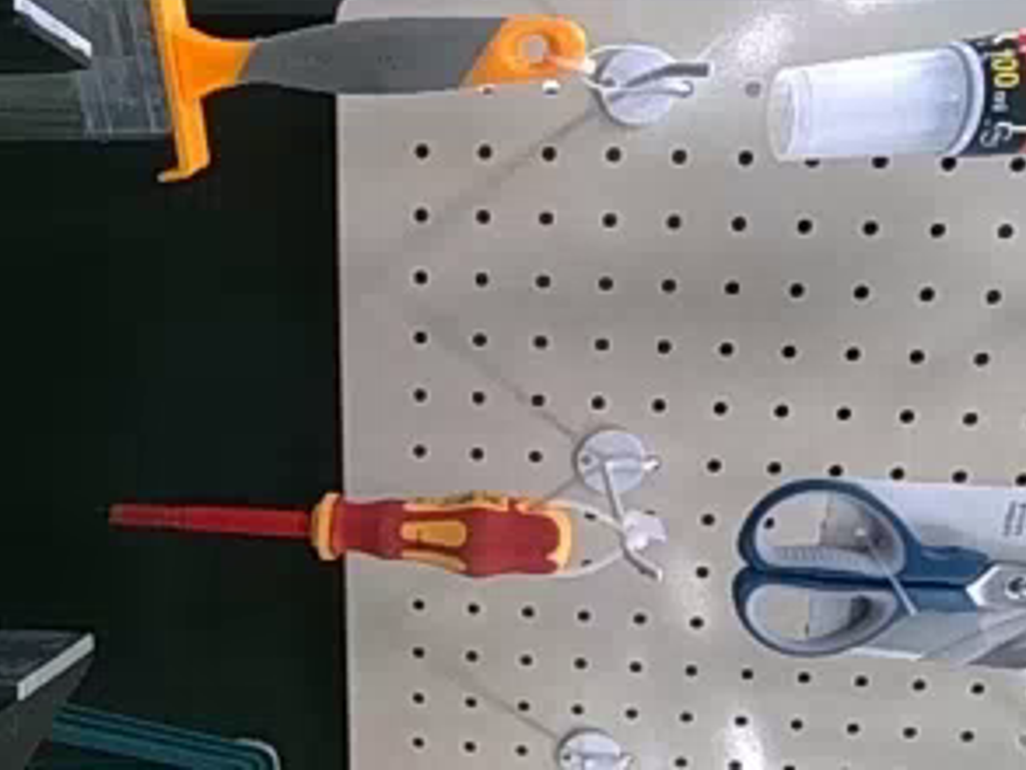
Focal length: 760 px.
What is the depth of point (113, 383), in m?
0.399
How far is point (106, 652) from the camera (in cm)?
44.8
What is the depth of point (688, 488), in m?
0.377
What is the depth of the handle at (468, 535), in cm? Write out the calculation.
True size ≈ 9.8 cm
Opposite edges: (313, 535), (569, 535)
Apparent size = 569 − 313 = 256 px
Distance = focal length × true size ÷ apparent size = 760 × 9.8 ÷ 256 = 29.1 cm
